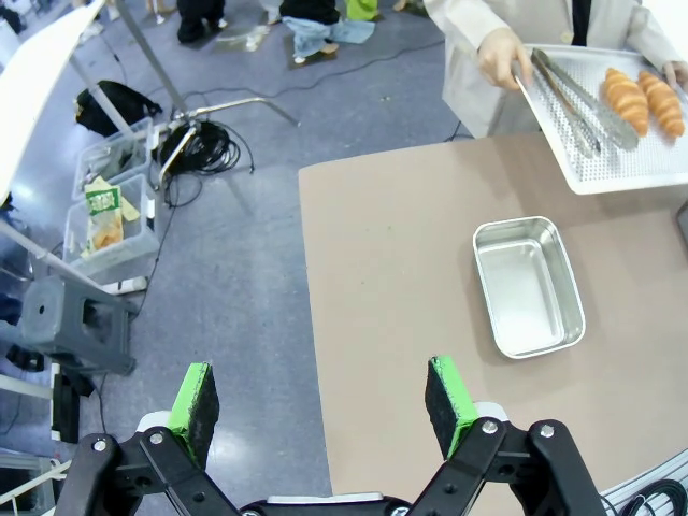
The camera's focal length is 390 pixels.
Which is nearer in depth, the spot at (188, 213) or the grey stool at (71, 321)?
grey stool at (71, 321)

